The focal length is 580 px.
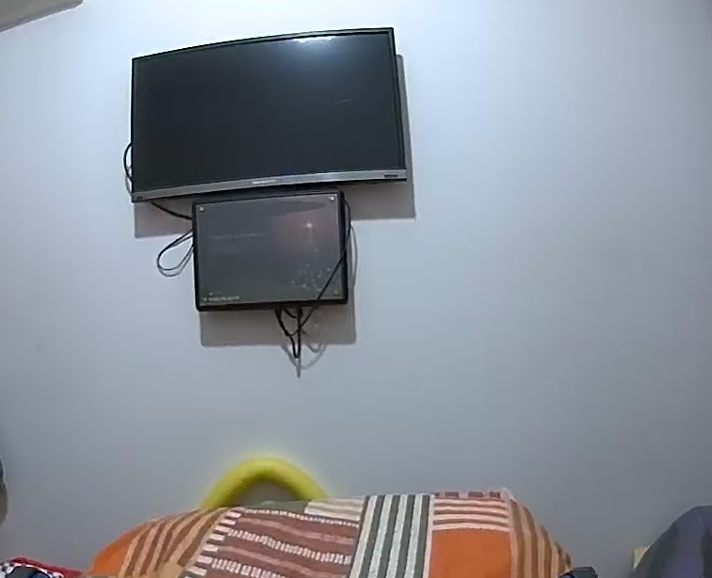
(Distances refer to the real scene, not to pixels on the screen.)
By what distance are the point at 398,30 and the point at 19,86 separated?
3.847ft

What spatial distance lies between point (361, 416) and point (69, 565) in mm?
1041

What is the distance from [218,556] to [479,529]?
0.372m

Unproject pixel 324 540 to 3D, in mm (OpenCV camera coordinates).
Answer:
(-40, 344, 747)

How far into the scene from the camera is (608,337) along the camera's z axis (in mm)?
1484

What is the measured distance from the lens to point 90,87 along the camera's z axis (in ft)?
5.141

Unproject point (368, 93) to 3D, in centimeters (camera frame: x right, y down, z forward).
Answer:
(4.0, -51.2, 146.0)

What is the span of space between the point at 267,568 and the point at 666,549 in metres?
1.178

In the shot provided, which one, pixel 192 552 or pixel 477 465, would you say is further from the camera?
pixel 477 465

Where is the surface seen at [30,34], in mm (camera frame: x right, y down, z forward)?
(-1021, -909, 1589)

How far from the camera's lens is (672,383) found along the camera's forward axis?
57.97 inches

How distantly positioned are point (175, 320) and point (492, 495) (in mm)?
994

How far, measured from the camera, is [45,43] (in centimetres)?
158.4

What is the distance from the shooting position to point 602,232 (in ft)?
4.908

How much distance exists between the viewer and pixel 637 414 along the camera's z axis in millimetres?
1472

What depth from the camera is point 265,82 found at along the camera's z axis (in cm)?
146.8

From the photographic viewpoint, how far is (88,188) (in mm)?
1551

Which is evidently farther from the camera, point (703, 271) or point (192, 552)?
point (703, 271)

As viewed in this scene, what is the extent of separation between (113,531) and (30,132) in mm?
1264

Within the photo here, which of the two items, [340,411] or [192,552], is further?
[340,411]

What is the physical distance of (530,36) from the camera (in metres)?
1.527
